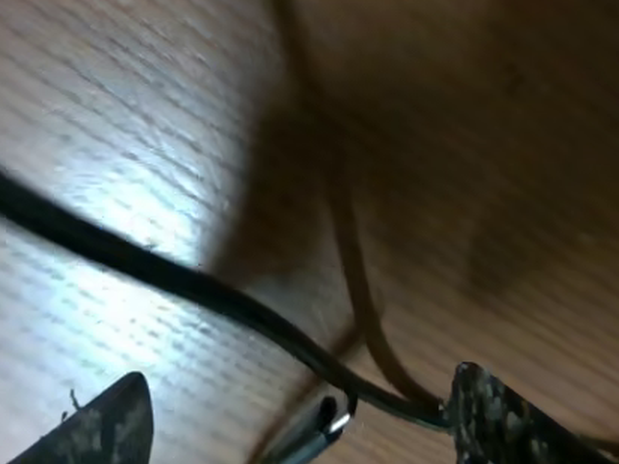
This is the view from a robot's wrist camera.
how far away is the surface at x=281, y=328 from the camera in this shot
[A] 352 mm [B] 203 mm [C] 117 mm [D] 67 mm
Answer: C
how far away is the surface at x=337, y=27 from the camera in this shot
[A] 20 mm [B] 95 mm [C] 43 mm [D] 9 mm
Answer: B
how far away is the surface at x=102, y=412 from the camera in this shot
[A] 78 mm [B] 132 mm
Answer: A
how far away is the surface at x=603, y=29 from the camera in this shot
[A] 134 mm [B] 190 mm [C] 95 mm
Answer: C
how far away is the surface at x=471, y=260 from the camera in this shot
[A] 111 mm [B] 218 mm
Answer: A
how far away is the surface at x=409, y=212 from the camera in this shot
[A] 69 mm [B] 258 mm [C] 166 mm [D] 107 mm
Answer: D
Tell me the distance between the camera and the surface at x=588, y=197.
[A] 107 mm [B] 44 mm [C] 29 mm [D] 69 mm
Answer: A
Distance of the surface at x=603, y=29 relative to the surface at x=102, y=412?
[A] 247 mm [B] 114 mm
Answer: B
